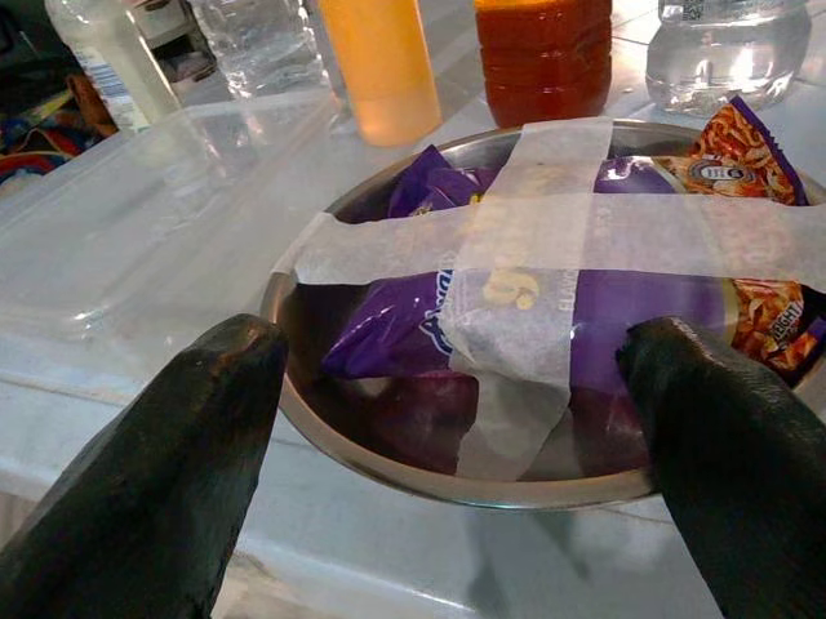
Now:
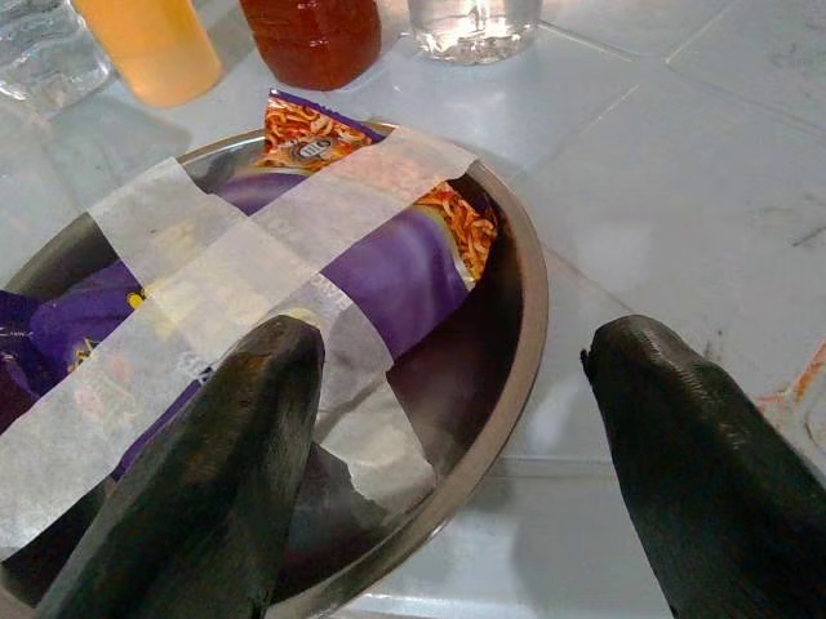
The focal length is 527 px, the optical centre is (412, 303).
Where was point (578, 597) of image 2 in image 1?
out of view
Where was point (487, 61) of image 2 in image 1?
hidden
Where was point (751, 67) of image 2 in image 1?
out of view
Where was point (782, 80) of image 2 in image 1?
out of view
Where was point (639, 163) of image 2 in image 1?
out of view
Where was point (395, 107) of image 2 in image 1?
hidden
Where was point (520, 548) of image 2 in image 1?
out of view
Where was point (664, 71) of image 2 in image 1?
out of view
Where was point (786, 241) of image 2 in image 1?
out of view
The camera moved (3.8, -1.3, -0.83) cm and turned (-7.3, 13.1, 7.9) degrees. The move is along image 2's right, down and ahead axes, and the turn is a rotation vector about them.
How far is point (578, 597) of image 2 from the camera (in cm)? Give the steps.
Same point in image 1: out of view, so can't triangulate
Estimated depth ≈ 12.0 cm
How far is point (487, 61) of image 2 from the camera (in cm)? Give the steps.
Same point in image 1: hidden, so can't triangulate
Estimated depth ≈ 26.6 cm
